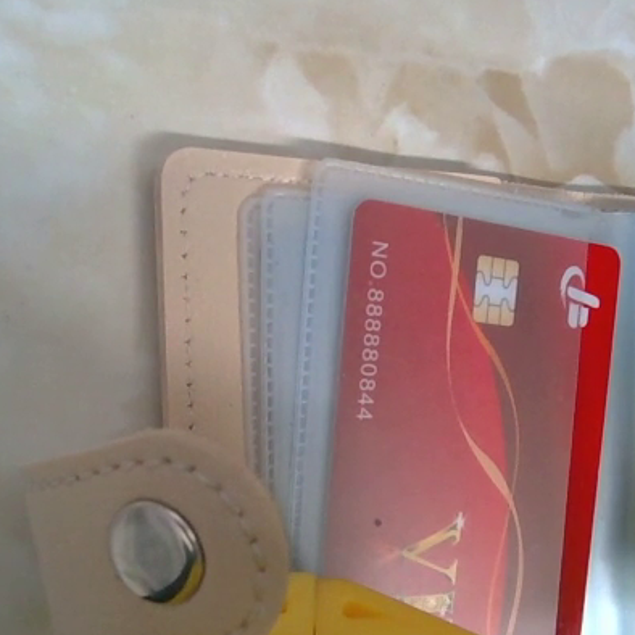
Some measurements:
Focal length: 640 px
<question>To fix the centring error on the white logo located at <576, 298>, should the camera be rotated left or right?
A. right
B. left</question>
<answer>A.</answer>
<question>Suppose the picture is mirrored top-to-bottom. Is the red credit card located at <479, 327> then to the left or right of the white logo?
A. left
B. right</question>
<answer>A.</answer>
